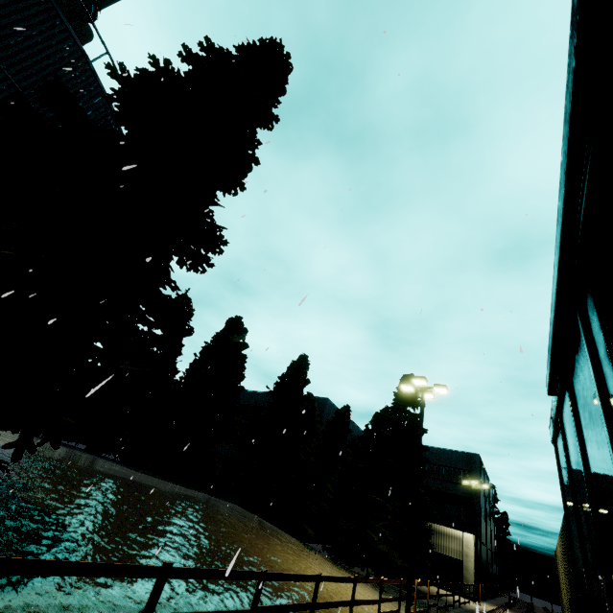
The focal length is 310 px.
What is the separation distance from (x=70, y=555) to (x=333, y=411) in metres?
38.3

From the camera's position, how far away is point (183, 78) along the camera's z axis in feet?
32.7

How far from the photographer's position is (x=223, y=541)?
1140 cm

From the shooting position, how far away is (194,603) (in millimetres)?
6192

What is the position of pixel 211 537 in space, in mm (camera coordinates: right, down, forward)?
(-3480, 8447, 11197)

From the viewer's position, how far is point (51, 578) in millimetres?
4962

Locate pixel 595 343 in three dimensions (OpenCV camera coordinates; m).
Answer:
(2.22, 0.29, 2.36)

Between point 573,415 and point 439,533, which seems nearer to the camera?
point 573,415

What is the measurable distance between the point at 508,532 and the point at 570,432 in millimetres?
104637

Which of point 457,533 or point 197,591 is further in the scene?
point 457,533

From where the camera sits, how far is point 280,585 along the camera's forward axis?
961 centimetres

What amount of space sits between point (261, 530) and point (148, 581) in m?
13.0

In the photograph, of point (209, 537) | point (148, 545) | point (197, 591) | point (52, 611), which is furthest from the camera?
point (209, 537)

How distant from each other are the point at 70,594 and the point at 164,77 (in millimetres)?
10691

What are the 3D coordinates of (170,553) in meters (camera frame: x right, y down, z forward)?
(-3.63, 6.56, 8.15)

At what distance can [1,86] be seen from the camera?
29.7ft

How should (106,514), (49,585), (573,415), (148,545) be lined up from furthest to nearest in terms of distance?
(106,514)
(148,545)
(49,585)
(573,415)

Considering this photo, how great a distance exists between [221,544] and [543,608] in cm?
7415

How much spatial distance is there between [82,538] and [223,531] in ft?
24.7

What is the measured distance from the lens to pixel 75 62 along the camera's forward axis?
10844 millimetres

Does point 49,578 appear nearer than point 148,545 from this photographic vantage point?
Yes

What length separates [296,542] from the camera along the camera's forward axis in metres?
19.5

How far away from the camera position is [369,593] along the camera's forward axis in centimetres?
1499
